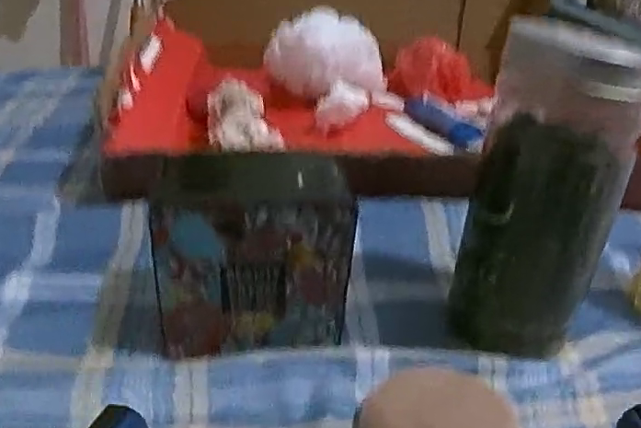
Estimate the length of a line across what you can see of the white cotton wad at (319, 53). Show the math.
True size ≈ 8.8 cm
Opposite edges: (263, 60), (378, 46)
Apparent size = sqrt((378 - 263)^2 + (60 - 46)^2) = 116 px
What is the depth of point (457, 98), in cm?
46.2
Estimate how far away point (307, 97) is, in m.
0.427
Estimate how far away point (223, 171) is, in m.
0.186
